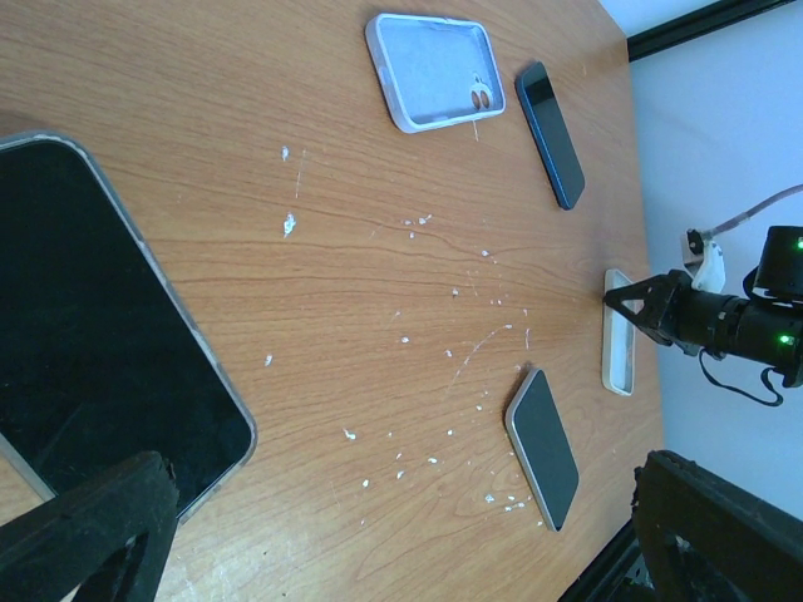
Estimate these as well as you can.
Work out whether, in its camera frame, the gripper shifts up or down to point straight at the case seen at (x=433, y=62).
up
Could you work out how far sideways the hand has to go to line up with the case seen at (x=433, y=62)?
0.021 m to the right
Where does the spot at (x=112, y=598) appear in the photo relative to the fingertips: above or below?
below
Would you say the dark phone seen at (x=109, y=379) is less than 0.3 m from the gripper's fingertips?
yes
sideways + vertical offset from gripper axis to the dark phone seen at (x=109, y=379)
0.108 m to the left, then 0.029 m down
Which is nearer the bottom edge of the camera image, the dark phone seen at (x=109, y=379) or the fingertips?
the fingertips
